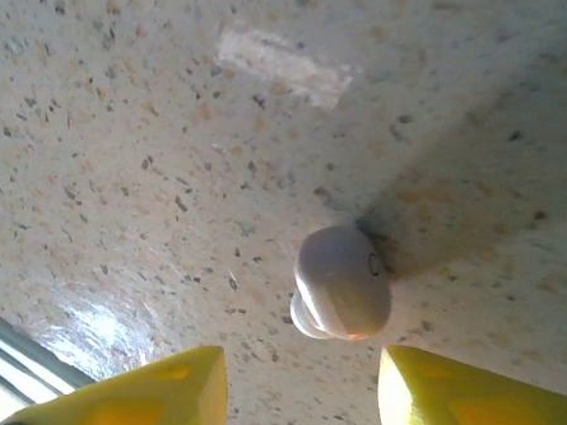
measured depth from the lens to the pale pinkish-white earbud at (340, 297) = 8.6 cm
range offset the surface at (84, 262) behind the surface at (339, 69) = 7.1 cm
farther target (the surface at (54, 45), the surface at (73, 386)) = The surface at (73, 386)
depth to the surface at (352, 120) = 8.0 cm
